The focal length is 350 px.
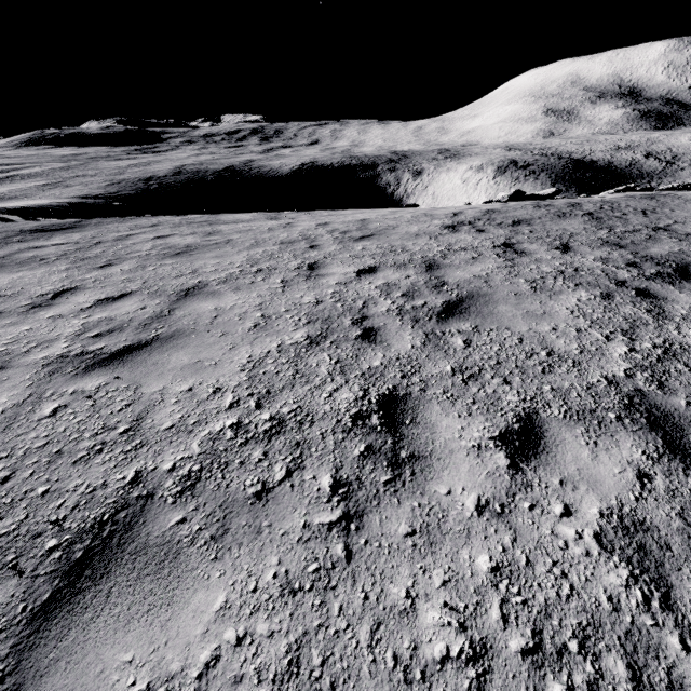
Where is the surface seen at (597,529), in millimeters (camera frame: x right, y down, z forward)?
(1508, 1101, 2066)

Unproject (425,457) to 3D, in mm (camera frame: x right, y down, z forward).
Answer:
(597, 829, 2562)

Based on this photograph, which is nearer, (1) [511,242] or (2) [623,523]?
(2) [623,523]

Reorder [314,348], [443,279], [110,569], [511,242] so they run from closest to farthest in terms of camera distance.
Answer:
[110,569] → [314,348] → [443,279] → [511,242]

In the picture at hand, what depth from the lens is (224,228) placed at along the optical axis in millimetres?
9578

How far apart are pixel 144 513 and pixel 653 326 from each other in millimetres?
5485

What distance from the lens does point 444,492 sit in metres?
2.30

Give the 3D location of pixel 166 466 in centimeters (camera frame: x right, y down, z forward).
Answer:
(-132, 90, 255)

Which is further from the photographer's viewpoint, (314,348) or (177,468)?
(314,348)

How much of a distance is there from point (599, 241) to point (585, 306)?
3.78 metres

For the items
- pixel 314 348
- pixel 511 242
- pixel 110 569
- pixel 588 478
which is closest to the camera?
pixel 110 569

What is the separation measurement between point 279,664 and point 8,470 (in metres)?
2.48

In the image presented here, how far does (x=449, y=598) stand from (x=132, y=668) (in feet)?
5.04

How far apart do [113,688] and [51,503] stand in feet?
4.33

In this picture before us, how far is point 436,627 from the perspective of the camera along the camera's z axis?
168 centimetres

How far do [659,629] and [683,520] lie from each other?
2.53 feet

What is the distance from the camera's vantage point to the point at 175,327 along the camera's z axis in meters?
4.46

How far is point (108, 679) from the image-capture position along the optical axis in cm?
155

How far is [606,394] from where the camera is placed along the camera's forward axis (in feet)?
10.2

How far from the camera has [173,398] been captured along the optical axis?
322 centimetres

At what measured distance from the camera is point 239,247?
768 centimetres

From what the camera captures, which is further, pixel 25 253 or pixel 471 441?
pixel 25 253

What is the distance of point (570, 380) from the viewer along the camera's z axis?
3.29m
